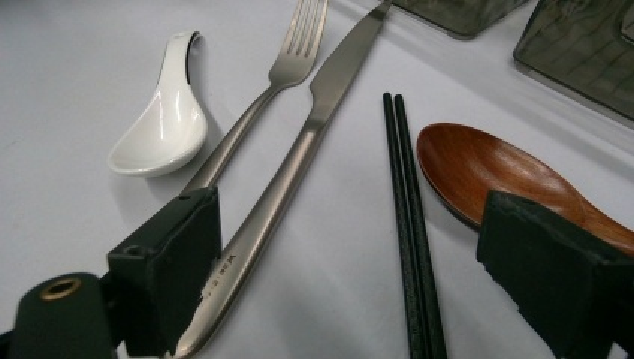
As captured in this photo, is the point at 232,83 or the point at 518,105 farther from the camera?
the point at 232,83

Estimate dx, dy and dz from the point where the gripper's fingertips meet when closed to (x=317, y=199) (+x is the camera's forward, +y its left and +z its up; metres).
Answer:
(0.026, 0.008, 0.000)

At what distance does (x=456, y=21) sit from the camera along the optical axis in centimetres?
18.9

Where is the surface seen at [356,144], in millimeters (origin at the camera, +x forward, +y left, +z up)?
(154, -19, 17)

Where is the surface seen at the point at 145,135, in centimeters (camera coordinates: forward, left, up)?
(15.2, 8.0, 2.1)

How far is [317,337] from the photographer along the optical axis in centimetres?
10.8

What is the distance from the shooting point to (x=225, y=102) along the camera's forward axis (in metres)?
0.177

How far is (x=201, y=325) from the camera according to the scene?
0.359 feet

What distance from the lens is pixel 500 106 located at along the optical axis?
0.529 ft

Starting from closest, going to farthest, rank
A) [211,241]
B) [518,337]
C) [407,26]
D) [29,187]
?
[211,241]
[518,337]
[29,187]
[407,26]

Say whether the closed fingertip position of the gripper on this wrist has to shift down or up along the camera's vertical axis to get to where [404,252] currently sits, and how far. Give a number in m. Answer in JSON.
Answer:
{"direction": "down", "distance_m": 0.018}

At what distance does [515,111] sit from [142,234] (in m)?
0.169

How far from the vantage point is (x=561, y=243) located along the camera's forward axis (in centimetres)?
6.5

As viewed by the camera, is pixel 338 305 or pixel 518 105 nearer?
pixel 338 305

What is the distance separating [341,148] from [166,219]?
98 mm

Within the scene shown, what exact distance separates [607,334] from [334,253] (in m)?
0.080

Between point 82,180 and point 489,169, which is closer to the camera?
point 489,169

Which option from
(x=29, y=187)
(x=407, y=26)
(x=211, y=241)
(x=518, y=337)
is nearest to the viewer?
(x=211, y=241)

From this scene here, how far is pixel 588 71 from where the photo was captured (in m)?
0.150

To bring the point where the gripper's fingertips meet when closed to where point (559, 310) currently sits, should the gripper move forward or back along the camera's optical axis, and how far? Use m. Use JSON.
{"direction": "back", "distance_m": 0.046}

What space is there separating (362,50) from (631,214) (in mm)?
144

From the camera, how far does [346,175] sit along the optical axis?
0.145 meters

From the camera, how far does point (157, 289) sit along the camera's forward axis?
58 millimetres

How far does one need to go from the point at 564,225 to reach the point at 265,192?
0.102 metres

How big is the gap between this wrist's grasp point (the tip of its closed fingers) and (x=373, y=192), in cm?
3.1

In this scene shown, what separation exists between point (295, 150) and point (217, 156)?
3.6 centimetres

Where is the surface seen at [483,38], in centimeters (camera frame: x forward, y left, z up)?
(19.3, -10.0, 8.5)
